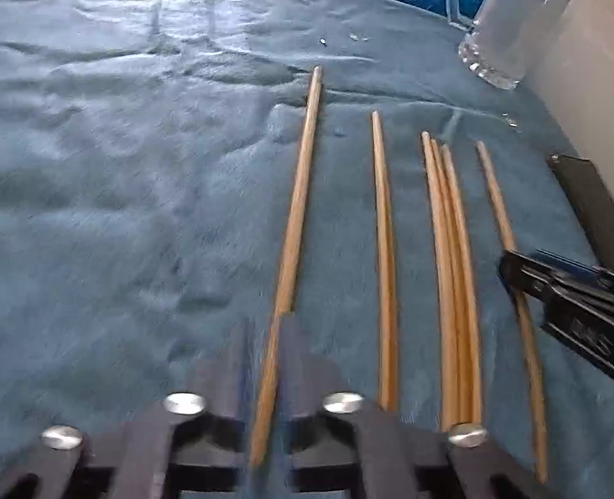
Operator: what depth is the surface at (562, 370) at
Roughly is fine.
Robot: around 202 millimetres
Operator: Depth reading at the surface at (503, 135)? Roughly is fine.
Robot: around 314 millimetres
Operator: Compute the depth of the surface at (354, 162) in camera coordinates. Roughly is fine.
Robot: around 229 millimetres
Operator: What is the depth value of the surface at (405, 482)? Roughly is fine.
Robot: around 61 millimetres
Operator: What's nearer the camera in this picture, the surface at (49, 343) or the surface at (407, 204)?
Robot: the surface at (49, 343)
